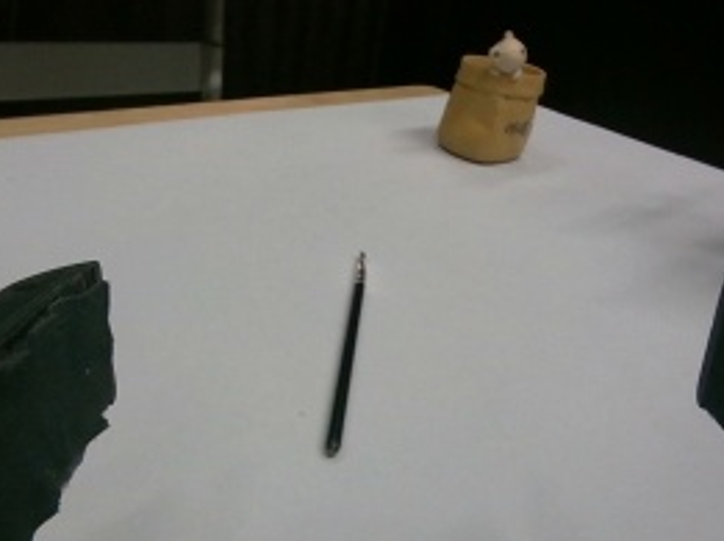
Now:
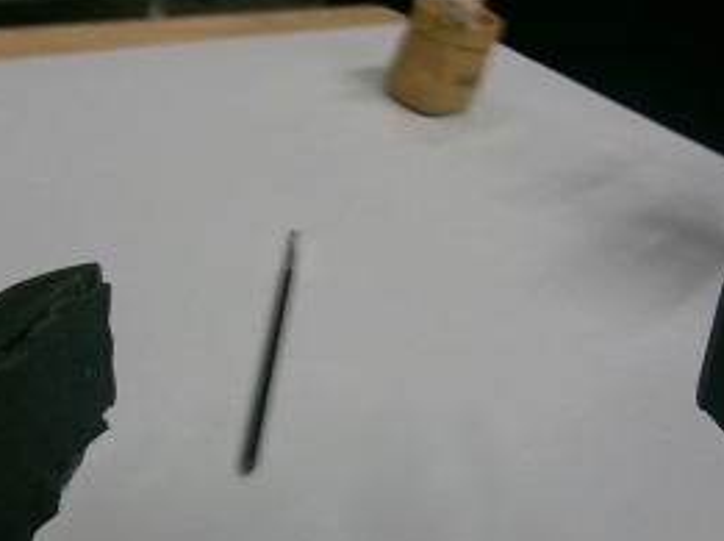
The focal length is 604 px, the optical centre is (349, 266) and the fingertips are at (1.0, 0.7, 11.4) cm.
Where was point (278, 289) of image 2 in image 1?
[351, 301]
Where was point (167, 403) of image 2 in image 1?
[246, 395]
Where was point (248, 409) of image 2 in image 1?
[330, 400]
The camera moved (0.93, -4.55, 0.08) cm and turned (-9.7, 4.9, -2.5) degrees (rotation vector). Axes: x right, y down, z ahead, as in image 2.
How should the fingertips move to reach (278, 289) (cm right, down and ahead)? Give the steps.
Match in image 1: (351, 301)
Lens distortion: small
Corrected for the turn = (351, 301) rotated by (9.7, -4.9, 2.5) degrees = (300, 197)
Disparity in y = 197 − 289 = -92 px
Pixels from centre = 197 − 266 = -69 px
Depth = (focal length × move down − pixels from centre × move ahead) / disparity = (604 × (-4.55) − (-69) × 0.08) / (-92) = (-2748.2 − (-5.52)) / (-92) = -2742.68 / (-92) = 29.8 cm
Right of the camera = (x − centre x) × depth / focal length = (278 − 349) × 29.8 / 604 = -3.5 cm
Down from the camera = (y − centre y) × depth / focal length = (289 − 266) × 29.8 / 604 = 1.1 cm
Offset = (right, down, depth) − fingertips = (-3.5, 1.1, 29.8) − (1.0, 0.7, 11.4) = (-4.5, 0.4, 18.4) cm
Is that point where the fingertips would close? no
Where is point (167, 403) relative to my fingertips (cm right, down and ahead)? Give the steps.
Match in image 1: (246, 395)
Lens distortion: small
Corrected for the turn = (246, 395) rotated by (9.7, -4.9, 2.5) degrees = (191, 287)
Disparity in y = 287 − 403 = -116 px
Pixels from centre = 287 − 266 = 21 px
Depth = (focal length × move down − pixels from centre × move ahead) / disparity = (604 × (-4.55) − 21 × 0.08) / (-116) = (-2748.2 − 1.68) / (-116) = -2749.88 / (-116) = 23.7 cm
Right of the camera = (x − centre x) × depth / focal length = (167 − 349) × 23.7 / 604 = -7.1 cm
Down from the camera = (y − centre y) × depth / focal length = (403 − 266) × 23.7 / 604 = 5.4 cm
Offset = (right, down, depth) − fingertips = (-7.1, 5.4, 23.7) − (1.0, 0.7, 11.4) = (-8.1, 4.7, 12.3) cm
Is that point where the fingertips would close? no
